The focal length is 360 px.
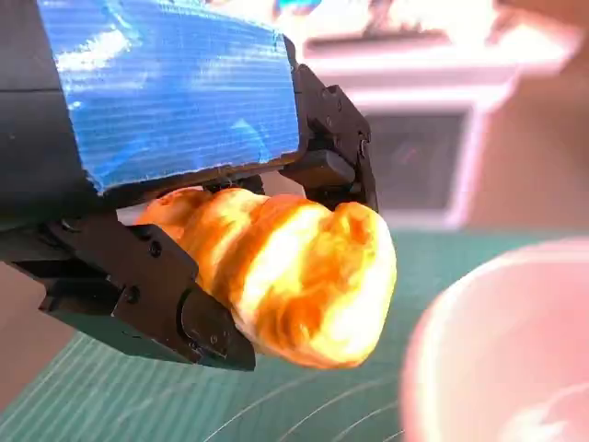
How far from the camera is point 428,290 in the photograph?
301 mm

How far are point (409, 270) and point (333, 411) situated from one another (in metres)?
0.151

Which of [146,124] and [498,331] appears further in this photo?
[498,331]

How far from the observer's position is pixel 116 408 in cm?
22.8

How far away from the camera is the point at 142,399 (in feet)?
0.761

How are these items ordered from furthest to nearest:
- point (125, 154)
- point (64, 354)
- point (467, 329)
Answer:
point (64, 354), point (467, 329), point (125, 154)

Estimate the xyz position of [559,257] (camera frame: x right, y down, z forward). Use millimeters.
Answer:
(135, 17, 181)

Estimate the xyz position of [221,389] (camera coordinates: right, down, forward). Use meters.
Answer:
(-0.047, 0.108, 0.235)

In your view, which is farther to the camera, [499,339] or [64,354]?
[64,354]

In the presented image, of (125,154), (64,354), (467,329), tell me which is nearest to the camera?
(125,154)

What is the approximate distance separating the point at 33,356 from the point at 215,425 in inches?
6.15

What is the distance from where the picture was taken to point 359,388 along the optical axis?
231 mm

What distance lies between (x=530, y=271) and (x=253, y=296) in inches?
6.06

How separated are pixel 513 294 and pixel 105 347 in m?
0.275

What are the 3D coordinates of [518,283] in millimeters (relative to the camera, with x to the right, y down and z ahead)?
(115, 30, 182)

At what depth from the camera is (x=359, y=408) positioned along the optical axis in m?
0.219

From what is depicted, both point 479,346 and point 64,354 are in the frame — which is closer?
point 479,346

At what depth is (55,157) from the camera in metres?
0.051

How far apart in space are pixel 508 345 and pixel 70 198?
0.206m

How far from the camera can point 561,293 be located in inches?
7.17

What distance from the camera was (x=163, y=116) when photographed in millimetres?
62

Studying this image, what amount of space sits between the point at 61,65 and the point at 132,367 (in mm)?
251

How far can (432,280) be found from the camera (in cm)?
31.2
